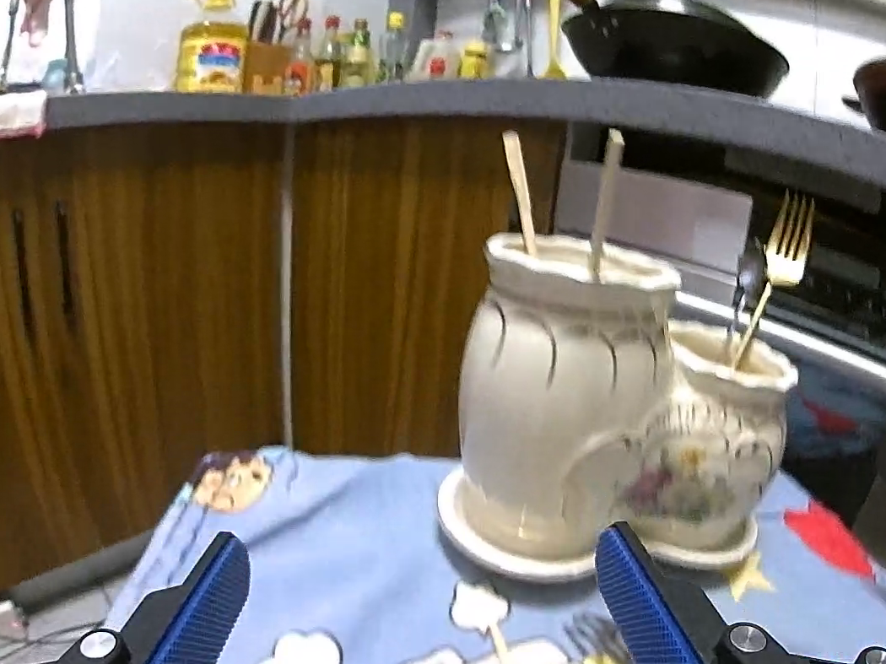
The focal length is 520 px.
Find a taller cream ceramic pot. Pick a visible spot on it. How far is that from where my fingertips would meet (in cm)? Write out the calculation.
Where the fingertips would meet: pixel (424, 535), depth ≈ 13.1 cm
Taller cream ceramic pot: pixel (567, 362), depth ≈ 18.5 cm
Forward = object depth - fingertip depth = 18.5 - 13.1 = 5.4 cm
Right of the fingertips ≈ 5.2 cm
Down from the fingertips ≈ -4.9 cm
Straight-line distance = √(forward² + right² + down²) = √(5.4² + 5.2² + (-4.9)²) = 9.0 cm
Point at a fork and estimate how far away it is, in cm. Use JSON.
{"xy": [792, 236], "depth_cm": 24.9}
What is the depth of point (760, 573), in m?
0.245
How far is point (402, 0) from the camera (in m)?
1.048
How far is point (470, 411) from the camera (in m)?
0.221
